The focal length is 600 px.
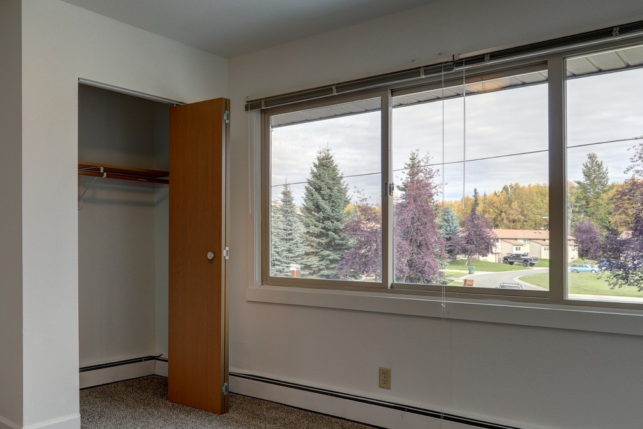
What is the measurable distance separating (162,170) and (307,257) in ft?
4.86

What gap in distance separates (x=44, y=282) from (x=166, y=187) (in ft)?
6.09

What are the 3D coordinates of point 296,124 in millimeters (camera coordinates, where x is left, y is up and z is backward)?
(197, 607, -4121)

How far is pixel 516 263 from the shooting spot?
3.33 meters

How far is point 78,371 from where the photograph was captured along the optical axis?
130 inches

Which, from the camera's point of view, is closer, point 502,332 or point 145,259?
point 502,332

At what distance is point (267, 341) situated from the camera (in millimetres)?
4059

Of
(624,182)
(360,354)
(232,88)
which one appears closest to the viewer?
(624,182)

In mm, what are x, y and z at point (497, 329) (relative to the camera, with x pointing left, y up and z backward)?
(-864, -599, -3299)

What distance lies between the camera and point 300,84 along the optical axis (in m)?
4.03

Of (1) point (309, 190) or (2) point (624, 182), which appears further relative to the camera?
(1) point (309, 190)

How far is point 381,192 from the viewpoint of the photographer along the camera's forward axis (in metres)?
3.77

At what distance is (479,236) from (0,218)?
2.62 metres

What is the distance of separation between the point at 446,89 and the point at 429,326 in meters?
1.31

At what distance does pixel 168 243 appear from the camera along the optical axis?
4258mm

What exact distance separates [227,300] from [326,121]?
1.33 metres

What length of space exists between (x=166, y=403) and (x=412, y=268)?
5.91 feet

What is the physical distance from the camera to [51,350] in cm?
301

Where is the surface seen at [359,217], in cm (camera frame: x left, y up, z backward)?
(-21, -3, -384)

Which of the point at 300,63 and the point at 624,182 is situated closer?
the point at 624,182

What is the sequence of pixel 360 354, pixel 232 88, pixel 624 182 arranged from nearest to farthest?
pixel 624 182 < pixel 360 354 < pixel 232 88

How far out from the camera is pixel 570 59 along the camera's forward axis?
3.26m

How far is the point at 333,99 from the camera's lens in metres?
3.94
